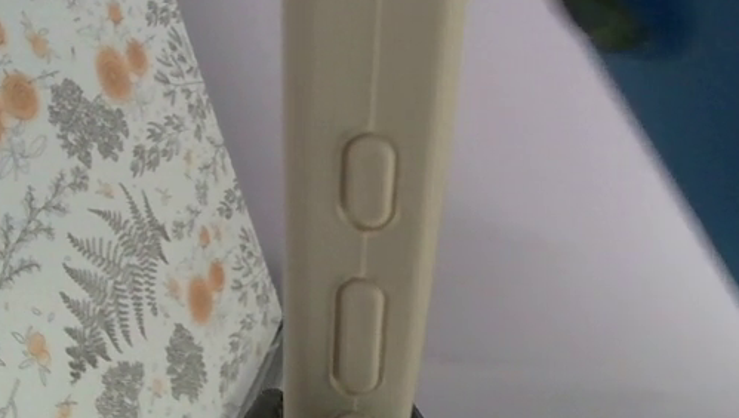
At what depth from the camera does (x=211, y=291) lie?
55.4 centimetres

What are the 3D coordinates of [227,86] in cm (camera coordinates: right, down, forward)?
(-14.6, -12.5, 64.5)

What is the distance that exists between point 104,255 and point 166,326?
85mm

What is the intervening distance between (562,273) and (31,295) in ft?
1.796

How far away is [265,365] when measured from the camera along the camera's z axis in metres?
0.638

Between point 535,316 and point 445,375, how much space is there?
0.136 m

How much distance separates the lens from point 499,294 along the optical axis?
2.432ft

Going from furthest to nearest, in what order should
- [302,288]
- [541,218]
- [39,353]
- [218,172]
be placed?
[541,218], [218,172], [39,353], [302,288]

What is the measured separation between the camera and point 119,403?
40.7cm

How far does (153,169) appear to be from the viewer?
1.619 feet

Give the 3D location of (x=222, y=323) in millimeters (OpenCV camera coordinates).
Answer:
(-131, 102, 565)

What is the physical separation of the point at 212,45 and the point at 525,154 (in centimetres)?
33.7

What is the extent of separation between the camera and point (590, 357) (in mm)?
762

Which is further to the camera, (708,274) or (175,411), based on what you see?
(708,274)

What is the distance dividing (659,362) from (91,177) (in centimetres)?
64.4

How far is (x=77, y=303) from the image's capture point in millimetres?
385

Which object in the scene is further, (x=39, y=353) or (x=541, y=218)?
(x=541, y=218)

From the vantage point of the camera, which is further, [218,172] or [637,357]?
[637,357]

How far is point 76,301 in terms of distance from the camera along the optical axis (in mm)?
383

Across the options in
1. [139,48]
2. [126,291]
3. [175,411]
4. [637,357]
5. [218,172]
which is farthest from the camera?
[637,357]

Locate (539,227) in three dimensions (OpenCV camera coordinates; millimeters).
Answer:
(181, 19, 701)

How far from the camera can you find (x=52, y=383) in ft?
1.157

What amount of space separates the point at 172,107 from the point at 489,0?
1.024 ft
